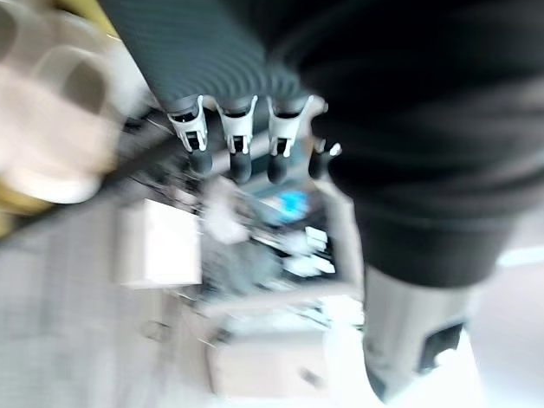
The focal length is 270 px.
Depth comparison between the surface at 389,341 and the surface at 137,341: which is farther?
The surface at 137,341
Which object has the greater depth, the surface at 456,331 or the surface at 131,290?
The surface at 131,290
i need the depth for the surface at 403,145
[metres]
0.051 meters
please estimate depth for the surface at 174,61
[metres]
0.071 meters
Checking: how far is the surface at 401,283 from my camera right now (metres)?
0.064 meters
